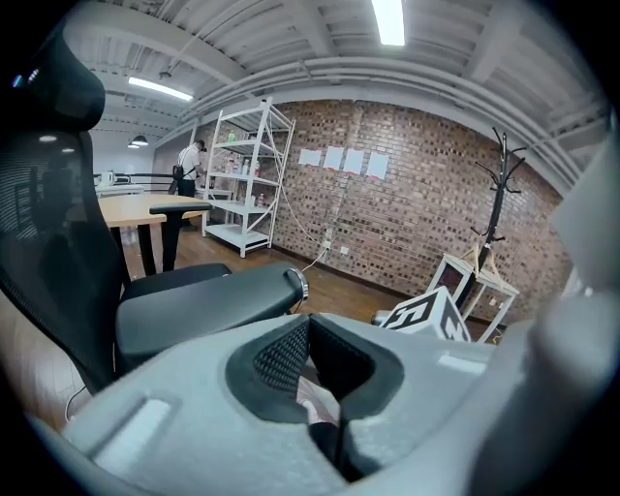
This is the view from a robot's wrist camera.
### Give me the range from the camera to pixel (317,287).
1.605 m.

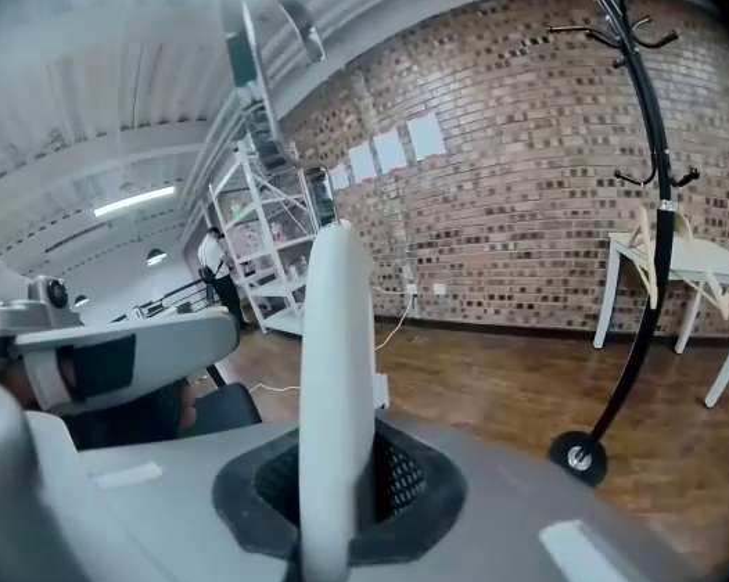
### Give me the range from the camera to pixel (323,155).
1.755 m.

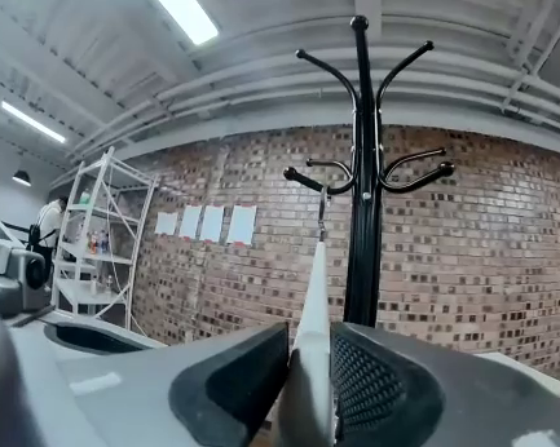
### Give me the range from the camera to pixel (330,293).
1.156 m.

